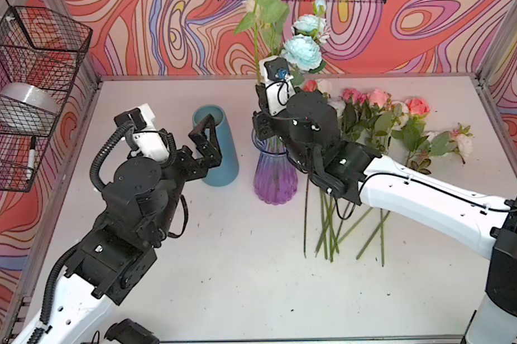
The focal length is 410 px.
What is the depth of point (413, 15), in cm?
113.3
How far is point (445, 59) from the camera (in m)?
1.257
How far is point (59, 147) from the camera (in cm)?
108.2
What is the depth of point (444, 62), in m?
1.264
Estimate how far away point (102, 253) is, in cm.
50.1
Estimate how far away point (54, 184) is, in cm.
105.3
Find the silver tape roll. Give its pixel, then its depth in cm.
(42, 98), 74.9 cm
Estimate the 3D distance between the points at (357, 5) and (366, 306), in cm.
74.5
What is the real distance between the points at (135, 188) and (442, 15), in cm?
97.9
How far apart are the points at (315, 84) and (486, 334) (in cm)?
70.1
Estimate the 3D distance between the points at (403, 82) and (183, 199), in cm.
86.2
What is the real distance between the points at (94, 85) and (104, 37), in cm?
17.1
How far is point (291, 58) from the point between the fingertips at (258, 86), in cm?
8.1
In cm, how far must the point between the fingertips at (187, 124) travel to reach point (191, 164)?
10.7
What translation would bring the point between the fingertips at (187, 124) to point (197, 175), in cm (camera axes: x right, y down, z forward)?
2.9, 7.7, -7.1
